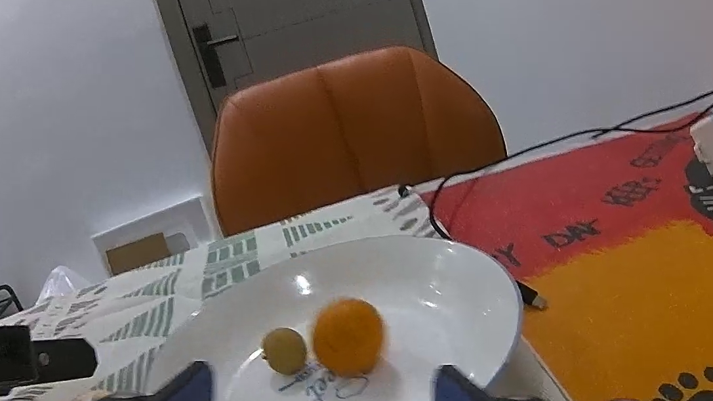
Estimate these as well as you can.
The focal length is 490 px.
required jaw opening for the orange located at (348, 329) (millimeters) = 37
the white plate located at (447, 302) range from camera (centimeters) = 28.3
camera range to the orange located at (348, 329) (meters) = 0.251
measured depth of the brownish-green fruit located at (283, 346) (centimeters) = 27.9
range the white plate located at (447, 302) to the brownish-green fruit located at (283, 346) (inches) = 3.9
